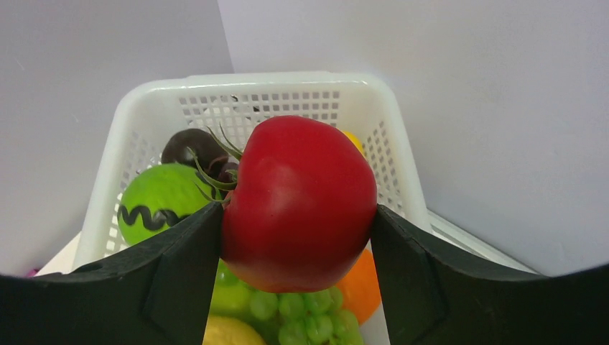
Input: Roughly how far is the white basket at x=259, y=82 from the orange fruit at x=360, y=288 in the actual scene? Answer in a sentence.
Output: The segment joining the white basket at x=259, y=82 and the orange fruit at x=360, y=288 has a length of 8.2 in.
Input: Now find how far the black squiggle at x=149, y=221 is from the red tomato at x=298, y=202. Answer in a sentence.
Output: The real-world distance between the red tomato at x=298, y=202 and the black squiggle at x=149, y=221 is approximately 6.2 in.
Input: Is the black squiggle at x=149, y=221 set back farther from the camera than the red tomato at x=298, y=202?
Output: Yep
